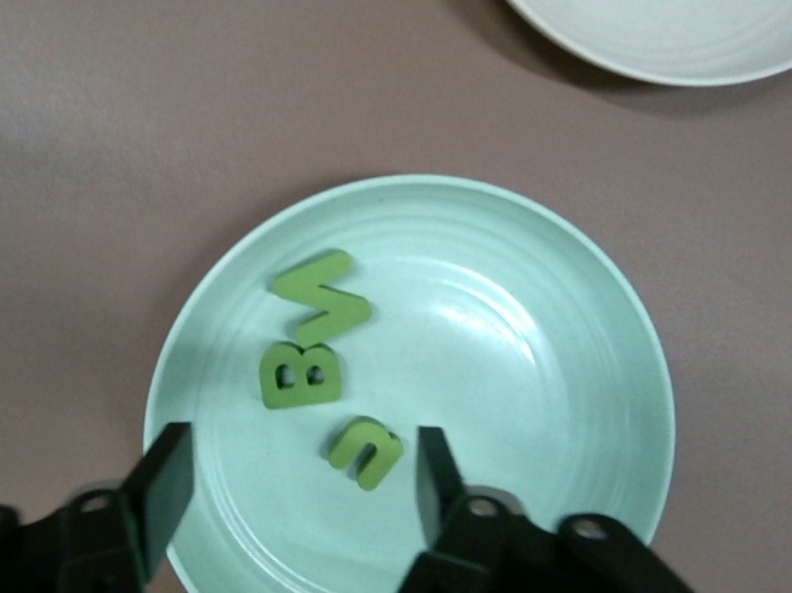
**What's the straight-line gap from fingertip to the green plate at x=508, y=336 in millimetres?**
103 mm

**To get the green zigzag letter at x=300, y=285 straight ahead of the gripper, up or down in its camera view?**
Up

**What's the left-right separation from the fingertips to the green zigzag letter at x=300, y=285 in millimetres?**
Left 4 mm

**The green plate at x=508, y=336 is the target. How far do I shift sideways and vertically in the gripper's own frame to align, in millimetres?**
Right 79 mm / up 24 mm

